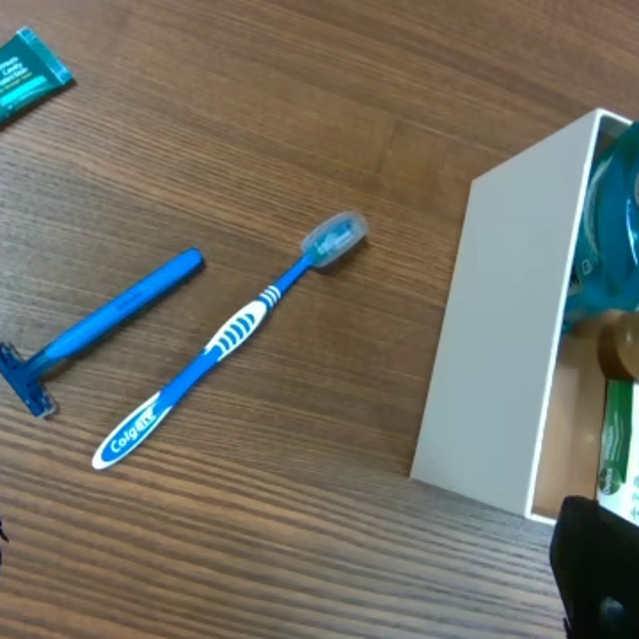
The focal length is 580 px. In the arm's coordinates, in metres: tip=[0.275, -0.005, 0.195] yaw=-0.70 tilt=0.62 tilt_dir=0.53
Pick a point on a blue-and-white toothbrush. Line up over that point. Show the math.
Blue-and-white toothbrush: at (343, 229)
Where the gripper would land: (180, 436)
Gap right in the picture: about 0.080 m
Gap up in the picture: about 0.110 m
Picture right, in the arm's axes = (cos(yaw), sin(yaw)) = (cos(-0.70), sin(-0.70)) = (0.765, -0.644)
Picture up, in the arm's axes = (-sin(yaw), cos(yaw)) = (0.644, 0.765)
Move = gap right * picture right + gap up * picture up = 0.080 * (0.765, -0.644) + 0.110 * (0.644, 0.765) = (0.132, 0.033) m
Goal = tip + move = (0.275, -0.005) + (0.132, 0.033) = (0.407, 0.028) m
Distance to move = sqrt(0.132^2 + 0.033^2) = 0.136 m
Lined up to begin with (within 0.02 m)? 0.136 >= 0.02, so no
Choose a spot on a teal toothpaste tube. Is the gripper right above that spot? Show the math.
Teal toothpaste tube: at (23, 71)
Where the gripper would land: (180, 436)
Gap right in the picture: about -0.085 m
Gap up in the picture: about 0.180 m
Picture right, in the arm's axes = (cos(yaw), sin(yaw)) = (cos(-0.70), sin(-0.70)) = (0.765, -0.644)
Picture up, in the arm's axes = (-sin(yaw), cos(yaw)) = (0.644, 0.765)
Move = gap right * picture right + gap up * picture up = -0.085 * (0.765, -0.644) + 0.180 * (0.644, 0.765) = (0.051, 0.192) m
Goal = tip + move = (0.275, -0.005) + (0.051, 0.192) = (0.326, 0.187) m
Distance to move = sqrt(0.051^2 + 0.192^2) = 0.199 m
Lined up (within 0.02 m)? 0.199 >= 0.02, so no
